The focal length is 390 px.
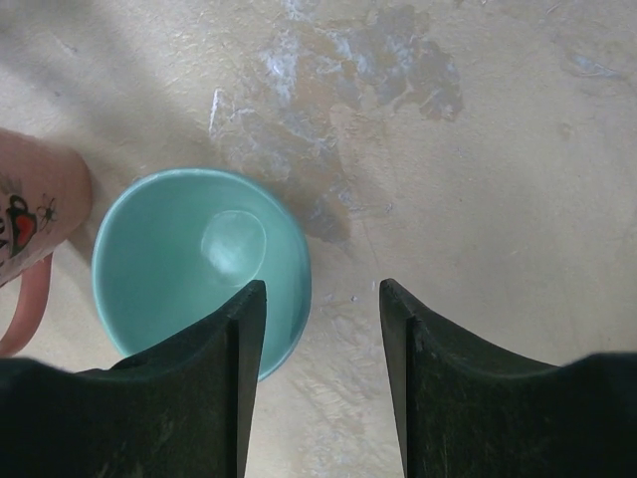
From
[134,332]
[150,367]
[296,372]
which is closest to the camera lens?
[150,367]

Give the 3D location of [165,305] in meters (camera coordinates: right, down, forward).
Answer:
(-0.074, 0.028, 0.181)

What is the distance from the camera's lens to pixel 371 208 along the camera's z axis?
0.676ft

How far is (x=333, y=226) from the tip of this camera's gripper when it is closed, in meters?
0.06

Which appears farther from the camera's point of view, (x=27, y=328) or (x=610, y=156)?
(x=610, y=156)

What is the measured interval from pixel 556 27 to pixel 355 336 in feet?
0.61

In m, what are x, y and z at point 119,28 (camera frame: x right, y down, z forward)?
(-0.095, -0.100, 0.179)

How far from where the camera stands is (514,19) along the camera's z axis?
0.18m

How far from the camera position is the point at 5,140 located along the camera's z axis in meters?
0.14

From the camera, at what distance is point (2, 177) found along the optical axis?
0.427ft

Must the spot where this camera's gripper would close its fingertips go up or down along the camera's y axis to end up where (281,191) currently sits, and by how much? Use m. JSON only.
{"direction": "up", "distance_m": 0.043}

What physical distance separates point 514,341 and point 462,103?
0.14 m

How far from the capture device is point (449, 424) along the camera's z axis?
0.07 metres

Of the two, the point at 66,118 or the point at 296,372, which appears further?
the point at 296,372

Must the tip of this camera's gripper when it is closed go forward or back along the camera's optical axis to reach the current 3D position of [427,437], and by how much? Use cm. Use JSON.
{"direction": "back", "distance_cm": 6.9}

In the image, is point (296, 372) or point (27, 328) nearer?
point (27, 328)

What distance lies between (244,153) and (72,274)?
118mm

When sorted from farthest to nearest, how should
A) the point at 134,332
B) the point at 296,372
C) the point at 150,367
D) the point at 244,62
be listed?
the point at 296,372, the point at 244,62, the point at 134,332, the point at 150,367

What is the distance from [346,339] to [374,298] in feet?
0.10

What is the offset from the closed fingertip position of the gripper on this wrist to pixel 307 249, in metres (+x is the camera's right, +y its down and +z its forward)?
(-0.006, -0.014, -0.001)

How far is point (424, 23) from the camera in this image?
18.1 centimetres

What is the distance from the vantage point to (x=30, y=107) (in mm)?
188

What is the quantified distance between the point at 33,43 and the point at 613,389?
243mm

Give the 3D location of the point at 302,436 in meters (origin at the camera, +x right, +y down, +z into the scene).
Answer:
(-0.015, 0.122, 0.247)

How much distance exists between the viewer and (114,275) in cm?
15.6

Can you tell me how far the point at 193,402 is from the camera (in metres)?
0.07

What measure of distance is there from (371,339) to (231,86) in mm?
155
